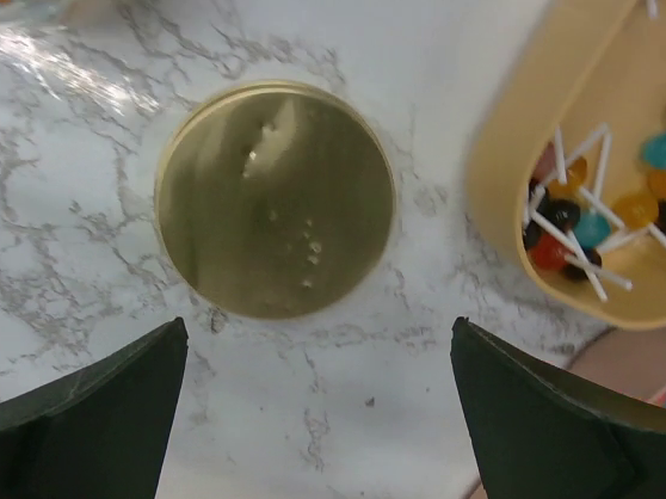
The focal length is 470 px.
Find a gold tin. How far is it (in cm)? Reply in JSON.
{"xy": [276, 190], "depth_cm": 15.8}
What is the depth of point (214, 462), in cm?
21.6
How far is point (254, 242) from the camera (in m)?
0.16
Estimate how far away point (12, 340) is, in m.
0.18
